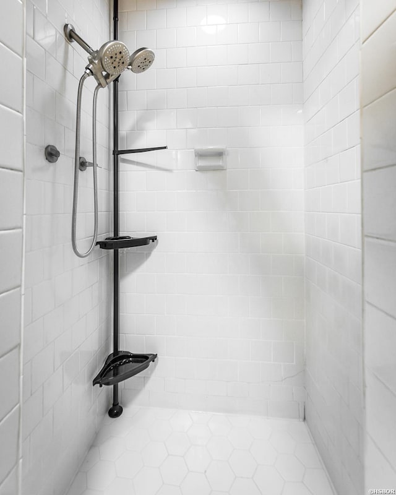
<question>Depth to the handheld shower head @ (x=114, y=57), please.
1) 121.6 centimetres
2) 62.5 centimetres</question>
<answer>1</answer>
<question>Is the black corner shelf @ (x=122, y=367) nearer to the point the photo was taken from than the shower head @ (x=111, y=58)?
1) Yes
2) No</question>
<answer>2</answer>
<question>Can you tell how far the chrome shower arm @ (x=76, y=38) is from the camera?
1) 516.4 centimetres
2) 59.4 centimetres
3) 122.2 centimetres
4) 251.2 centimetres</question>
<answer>3</answer>
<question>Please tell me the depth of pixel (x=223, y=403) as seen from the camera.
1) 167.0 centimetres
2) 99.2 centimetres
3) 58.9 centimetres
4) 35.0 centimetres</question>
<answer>1</answer>
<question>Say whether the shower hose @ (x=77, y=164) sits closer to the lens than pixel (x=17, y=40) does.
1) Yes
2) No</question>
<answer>2</answer>
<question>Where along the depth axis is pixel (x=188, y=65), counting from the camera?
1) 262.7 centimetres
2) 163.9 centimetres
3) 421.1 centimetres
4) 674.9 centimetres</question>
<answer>2</answer>
